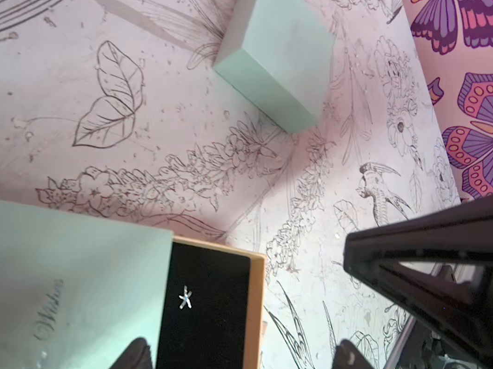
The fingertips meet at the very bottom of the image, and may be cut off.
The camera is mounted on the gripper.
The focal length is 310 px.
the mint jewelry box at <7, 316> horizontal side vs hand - Left
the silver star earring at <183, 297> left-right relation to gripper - Left
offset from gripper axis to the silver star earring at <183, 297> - Left 1.3 inches / down 1.8 inches
